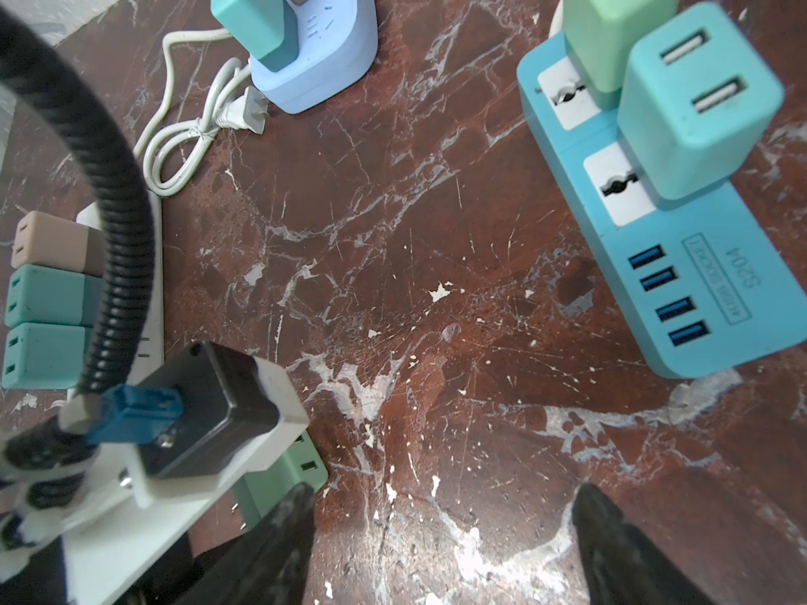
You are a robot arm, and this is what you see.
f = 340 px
> Taking rightward in the camera view as positive, is the sideways position of the teal power strip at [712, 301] minus that of the gripper negative or positive? Answer in JSON.
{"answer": "positive"}
> Taking x to grow rightward, would the offset dx = x_centre - x_object for the teal power strip be positive or negative? Answer in JSON.
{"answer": "negative"}
> If this photo were flipped vertically, which side would the plug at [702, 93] be on, left or right? Answer in JSON.
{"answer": "right"}
